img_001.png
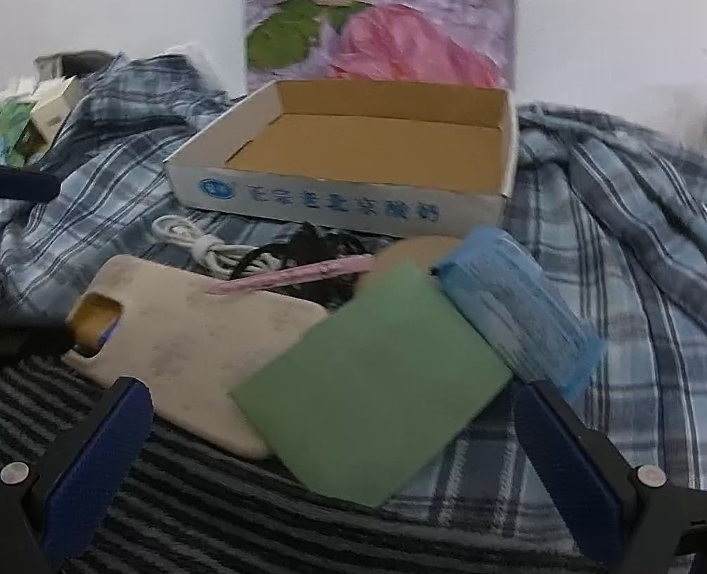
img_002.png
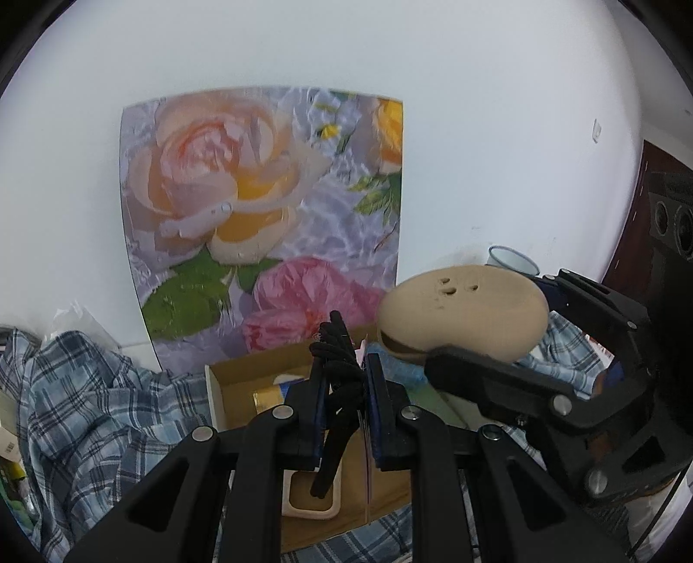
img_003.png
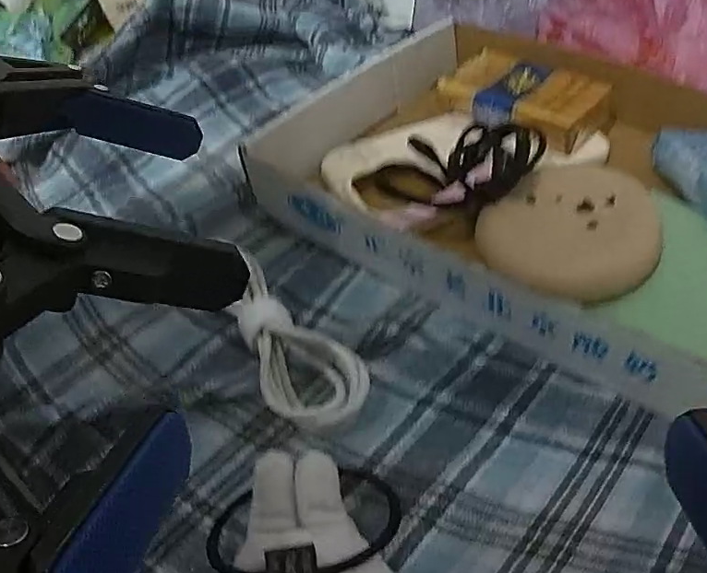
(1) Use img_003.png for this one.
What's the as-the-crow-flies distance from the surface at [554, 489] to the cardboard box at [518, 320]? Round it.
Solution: 6 cm
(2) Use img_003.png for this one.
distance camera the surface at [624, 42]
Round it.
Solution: 29 cm
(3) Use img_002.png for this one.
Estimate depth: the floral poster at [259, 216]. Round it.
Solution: 23 cm
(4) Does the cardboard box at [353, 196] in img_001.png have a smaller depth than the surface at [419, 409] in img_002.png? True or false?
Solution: false
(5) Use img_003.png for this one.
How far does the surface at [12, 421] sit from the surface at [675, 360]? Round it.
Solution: 24 cm
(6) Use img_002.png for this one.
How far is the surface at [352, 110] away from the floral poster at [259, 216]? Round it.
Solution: 14 cm
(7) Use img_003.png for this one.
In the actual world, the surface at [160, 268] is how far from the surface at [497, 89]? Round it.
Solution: 22 cm
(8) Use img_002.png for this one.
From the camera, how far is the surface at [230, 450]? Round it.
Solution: 6 cm
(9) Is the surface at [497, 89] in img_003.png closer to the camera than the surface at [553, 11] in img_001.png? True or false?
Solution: true
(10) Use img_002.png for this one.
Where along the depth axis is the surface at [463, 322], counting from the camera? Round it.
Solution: 9 cm
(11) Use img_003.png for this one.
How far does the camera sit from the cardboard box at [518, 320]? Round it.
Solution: 19 cm
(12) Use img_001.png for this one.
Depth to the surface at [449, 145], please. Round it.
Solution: 34 cm
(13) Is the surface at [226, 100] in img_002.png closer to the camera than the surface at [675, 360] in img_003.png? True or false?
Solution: false
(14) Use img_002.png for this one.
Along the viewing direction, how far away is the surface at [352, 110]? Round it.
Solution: 22 cm
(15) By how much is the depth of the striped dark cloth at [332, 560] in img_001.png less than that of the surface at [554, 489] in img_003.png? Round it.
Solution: 4 cm
